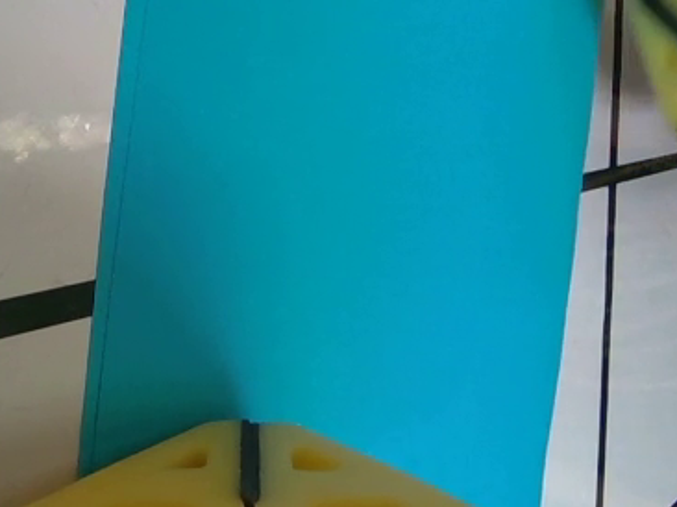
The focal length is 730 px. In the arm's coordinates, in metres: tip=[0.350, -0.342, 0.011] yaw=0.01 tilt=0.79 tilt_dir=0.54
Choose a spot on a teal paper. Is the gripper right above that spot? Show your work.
Teal paper: pixel (356, 97)
Going straight down, the gripper lands at: (233, 451)
Offset right in the image: about 0.021 m
Offset up in the image: about 0.047 m
Image right, in the arm's axes = (cos(yaw), sin(yaw)) = (cos(0.01), sin(0.01)) = (1.000, 0.010)
Image up, in the arm's axes = (-sin(yaw), cos(yaw)) = (-0.010, 1.000)
Move = offset right * image right + offset up * image up = 0.021 * (1.000, 0.010) + 0.047 * (-0.010, 1.000) = (0.021, 0.047) m
Target = tip + move = (0.350, -0.342) + (0.021, 0.047) = (0.371, -0.295) m
Length of the move = sqrt(0.021^2 + 0.047^2) = 0.051 m
Lined up (within 0.02 m)? 0.051 >= 0.02, so no
